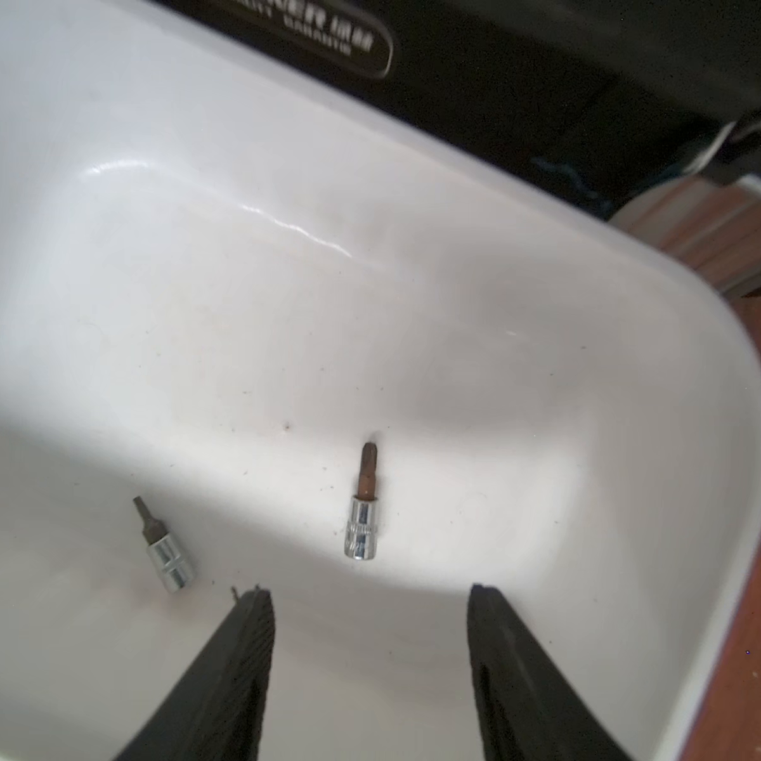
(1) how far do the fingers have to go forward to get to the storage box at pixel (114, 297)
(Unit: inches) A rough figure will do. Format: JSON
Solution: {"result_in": 3}
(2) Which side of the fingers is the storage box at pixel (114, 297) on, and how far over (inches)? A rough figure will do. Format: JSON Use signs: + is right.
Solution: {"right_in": -4}
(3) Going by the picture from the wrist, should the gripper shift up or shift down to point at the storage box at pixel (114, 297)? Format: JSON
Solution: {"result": "up"}
